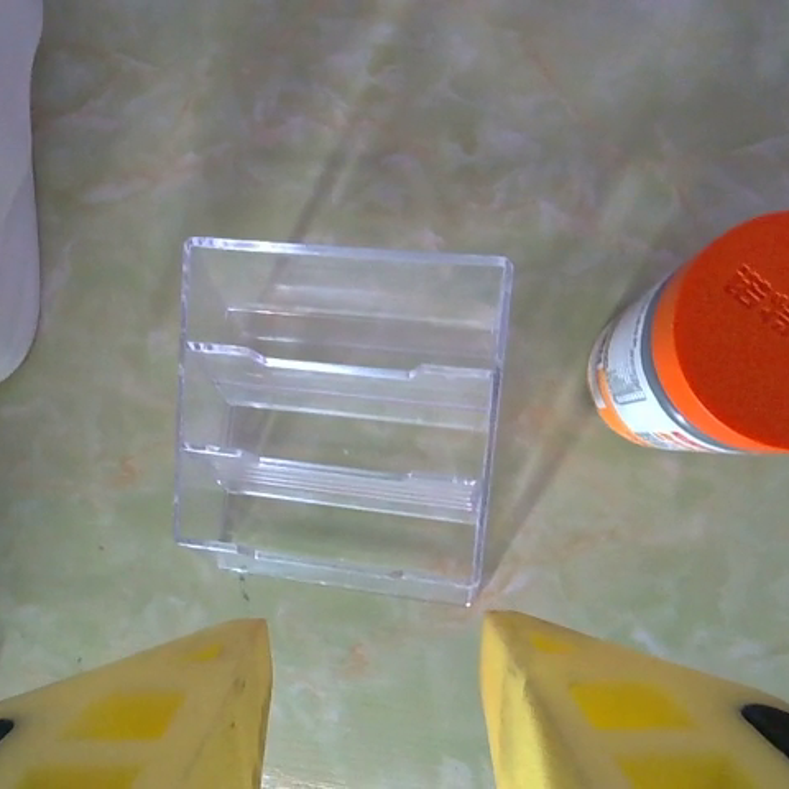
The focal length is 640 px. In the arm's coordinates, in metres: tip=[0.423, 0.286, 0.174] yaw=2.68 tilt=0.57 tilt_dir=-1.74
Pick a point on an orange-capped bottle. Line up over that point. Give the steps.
Orange-capped bottle: at (745, 337)
Spot straight below the gripper: (447, 531)
Offset right in the picture ≈ 0.071 m
Offset up in the picture ≈ 0.050 m
Picture right, in the arm's axes = (cos(yaw), sin(yaw)) = (cos(2.68), sin(2.68)) = (-0.895, 0.445)
Picture up, in the arm's axes = (-sin(yaw), cos(yaw)) = (-0.445, -0.895)
Move = offset right × picture right + offset up × picture up = 0.071 × (-0.895, 0.445) + 0.050 × (-0.445, -0.895) = (-0.086, -0.013) m
Goal = tip + move = (0.423, 0.286) + (-0.086, -0.013) = (0.337, 0.273) m
Length of the move = √((-0.086)² + (-0.013)²) = 0.087 m
Lined up already (within 0.02 m)? 0.087 ≥ 0.02, so no
